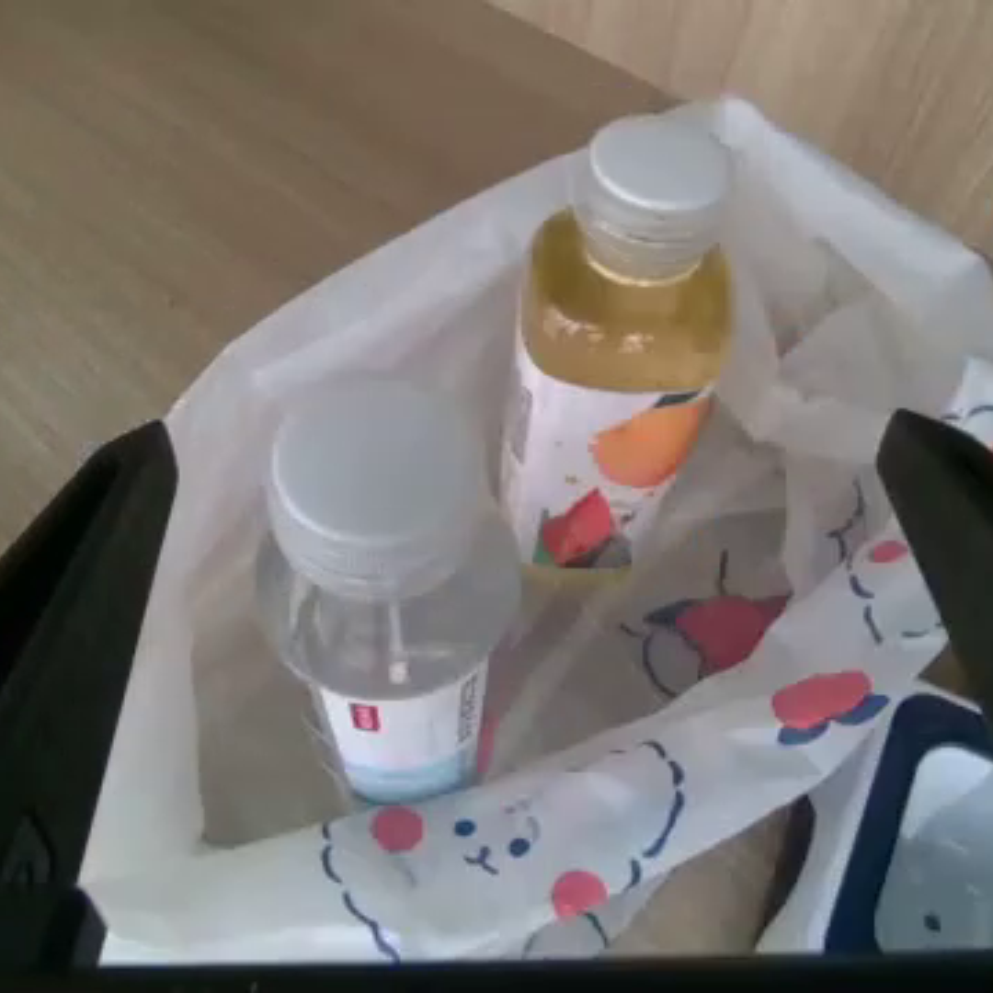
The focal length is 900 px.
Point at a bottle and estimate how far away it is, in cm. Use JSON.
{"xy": [624, 318], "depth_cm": 24.5}
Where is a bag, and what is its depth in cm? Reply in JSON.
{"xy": [660, 735], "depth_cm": 23.3}
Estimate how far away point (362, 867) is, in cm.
20.5
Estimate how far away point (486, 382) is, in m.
0.337
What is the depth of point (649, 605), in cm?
34.0
